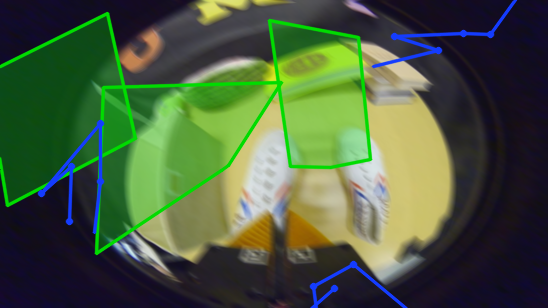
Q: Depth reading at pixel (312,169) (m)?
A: 0.258
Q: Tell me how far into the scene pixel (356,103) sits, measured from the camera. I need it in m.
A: 0.298
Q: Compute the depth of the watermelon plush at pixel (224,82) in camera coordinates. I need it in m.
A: 0.288
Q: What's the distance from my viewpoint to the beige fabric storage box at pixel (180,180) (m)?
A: 0.166
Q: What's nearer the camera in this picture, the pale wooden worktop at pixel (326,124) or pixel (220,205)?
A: pixel (220,205)
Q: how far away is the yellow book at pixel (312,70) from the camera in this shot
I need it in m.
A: 0.256
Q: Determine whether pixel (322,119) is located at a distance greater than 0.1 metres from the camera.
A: yes
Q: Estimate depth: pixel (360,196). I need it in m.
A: 0.171
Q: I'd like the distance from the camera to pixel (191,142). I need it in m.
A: 0.207
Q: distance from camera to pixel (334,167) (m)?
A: 0.250
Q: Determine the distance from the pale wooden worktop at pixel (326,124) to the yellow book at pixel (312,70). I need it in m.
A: 0.154
